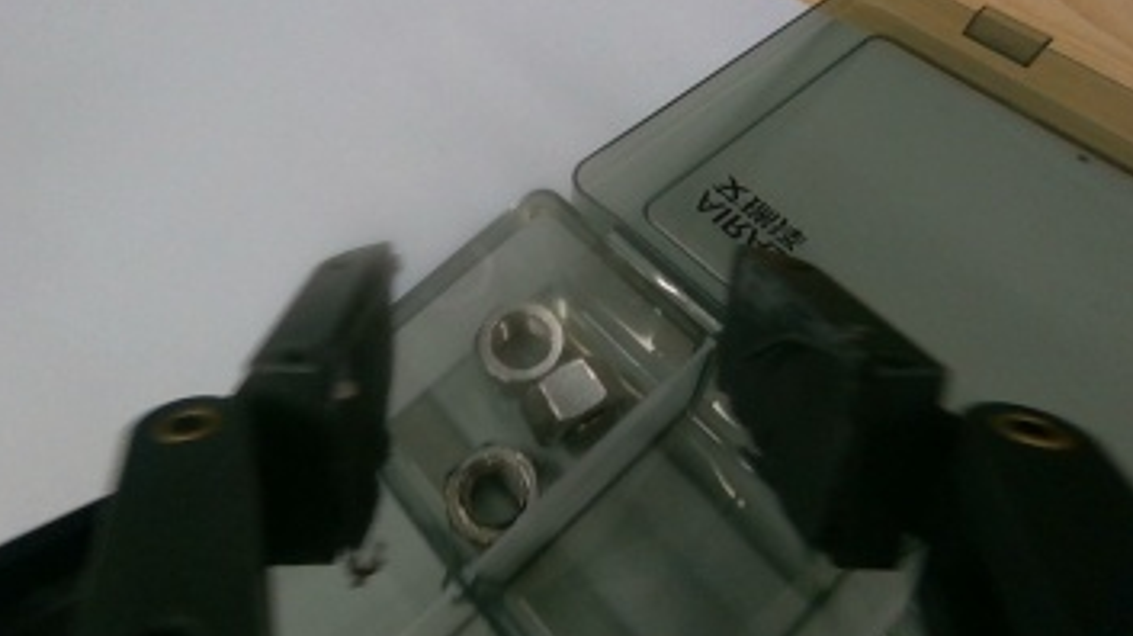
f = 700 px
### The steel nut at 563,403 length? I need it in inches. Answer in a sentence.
The overall length of the steel nut at 563,403 works out to 0.8 inches.

